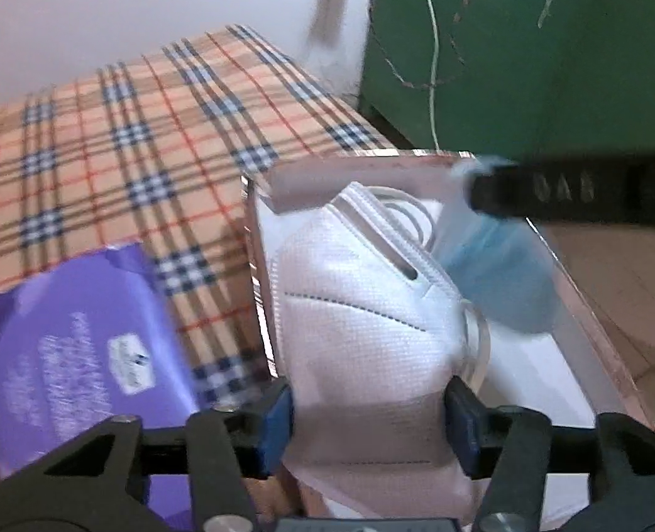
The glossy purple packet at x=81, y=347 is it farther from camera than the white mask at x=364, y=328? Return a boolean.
True

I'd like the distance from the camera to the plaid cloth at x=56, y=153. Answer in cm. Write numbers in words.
Thirty-nine centimetres.

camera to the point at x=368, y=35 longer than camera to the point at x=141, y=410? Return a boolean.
True

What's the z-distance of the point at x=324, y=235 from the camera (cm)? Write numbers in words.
Sixteen centimetres.

